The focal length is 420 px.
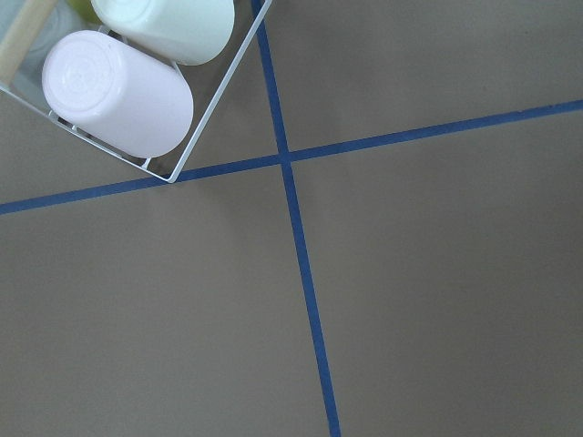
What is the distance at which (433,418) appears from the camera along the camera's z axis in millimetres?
395

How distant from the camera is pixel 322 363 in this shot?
0.399 m

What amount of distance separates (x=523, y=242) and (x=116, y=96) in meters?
0.372

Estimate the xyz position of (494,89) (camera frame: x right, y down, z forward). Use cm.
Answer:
(19.7, -12.8, 41.3)

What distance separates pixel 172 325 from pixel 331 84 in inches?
10.94

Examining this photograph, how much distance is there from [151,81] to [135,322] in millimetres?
234

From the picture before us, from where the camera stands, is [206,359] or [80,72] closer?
[80,72]

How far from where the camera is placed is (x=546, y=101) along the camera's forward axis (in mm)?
412

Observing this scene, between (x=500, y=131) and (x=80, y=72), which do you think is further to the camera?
(x=500, y=131)

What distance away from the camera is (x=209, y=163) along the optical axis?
0.410 m

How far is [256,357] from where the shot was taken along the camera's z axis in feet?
1.309

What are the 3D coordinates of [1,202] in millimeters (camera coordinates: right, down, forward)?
(-281, -18, 409)

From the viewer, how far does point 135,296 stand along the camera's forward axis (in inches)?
15.86

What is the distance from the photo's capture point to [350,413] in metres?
0.396

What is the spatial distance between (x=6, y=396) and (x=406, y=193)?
427mm

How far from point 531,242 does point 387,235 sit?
5.42 inches

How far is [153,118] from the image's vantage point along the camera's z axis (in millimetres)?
283

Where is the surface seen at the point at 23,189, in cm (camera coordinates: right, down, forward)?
(-26.0, -3.0, 40.9)

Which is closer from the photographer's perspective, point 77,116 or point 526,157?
point 77,116

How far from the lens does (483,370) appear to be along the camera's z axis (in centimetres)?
39.7

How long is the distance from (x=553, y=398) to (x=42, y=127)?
21.80 inches
